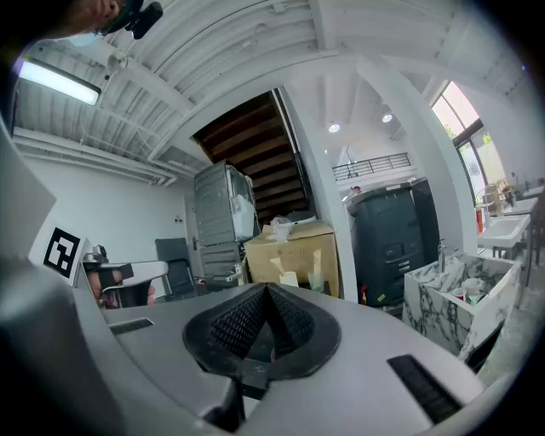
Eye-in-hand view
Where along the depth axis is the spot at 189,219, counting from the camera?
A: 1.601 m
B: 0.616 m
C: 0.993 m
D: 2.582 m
D

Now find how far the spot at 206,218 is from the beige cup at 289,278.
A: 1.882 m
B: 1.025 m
B

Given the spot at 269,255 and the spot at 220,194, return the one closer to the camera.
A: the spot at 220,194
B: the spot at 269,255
B

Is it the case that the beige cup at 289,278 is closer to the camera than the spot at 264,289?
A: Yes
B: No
B

